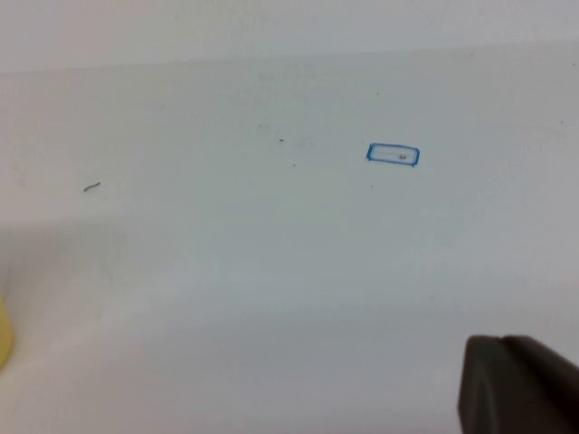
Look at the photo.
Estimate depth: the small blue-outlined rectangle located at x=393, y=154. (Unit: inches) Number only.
16.9
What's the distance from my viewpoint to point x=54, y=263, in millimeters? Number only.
344
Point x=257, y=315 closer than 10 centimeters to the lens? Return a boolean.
False
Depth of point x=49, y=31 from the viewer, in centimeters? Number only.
51.4
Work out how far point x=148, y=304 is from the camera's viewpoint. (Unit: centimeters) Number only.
32.1
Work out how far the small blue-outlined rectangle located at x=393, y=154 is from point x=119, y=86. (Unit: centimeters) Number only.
25.9
